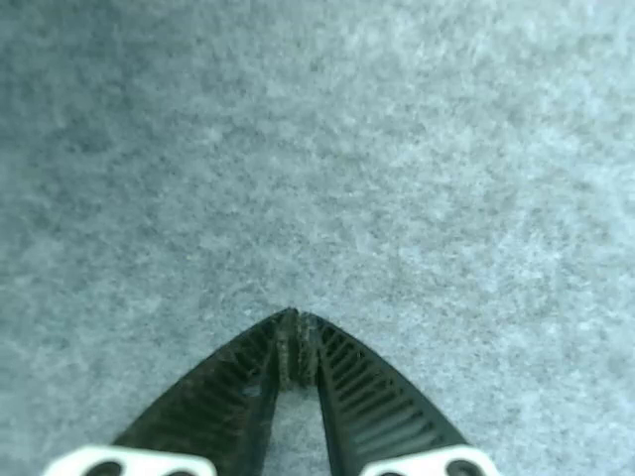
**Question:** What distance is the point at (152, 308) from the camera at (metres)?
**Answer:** Its depth is about 0.12 metres.

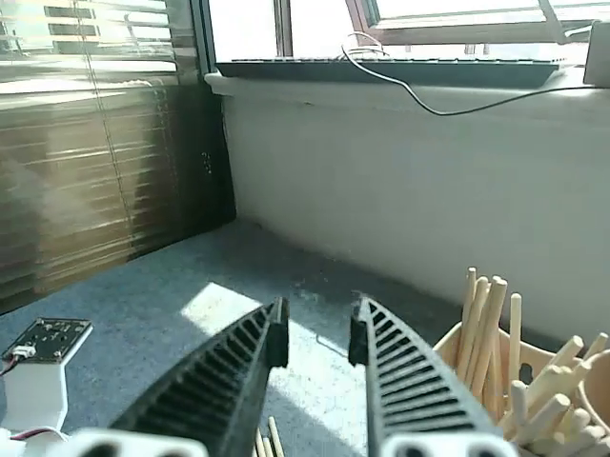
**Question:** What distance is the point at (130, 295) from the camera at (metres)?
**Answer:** Its depth is about 0.60 metres.

